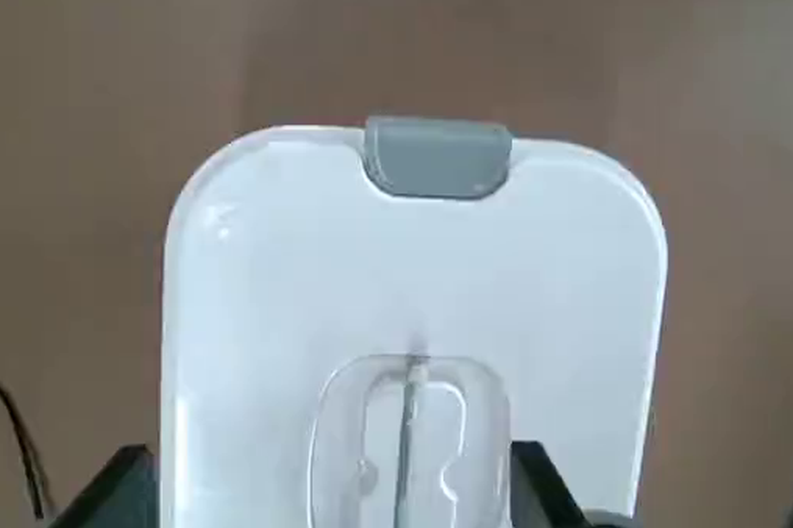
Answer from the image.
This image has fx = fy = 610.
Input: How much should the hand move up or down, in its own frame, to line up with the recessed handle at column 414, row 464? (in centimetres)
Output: 7.4 down
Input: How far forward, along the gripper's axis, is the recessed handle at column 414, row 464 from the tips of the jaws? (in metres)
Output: 0.131
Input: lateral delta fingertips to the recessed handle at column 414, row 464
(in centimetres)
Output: 2.9 to the right
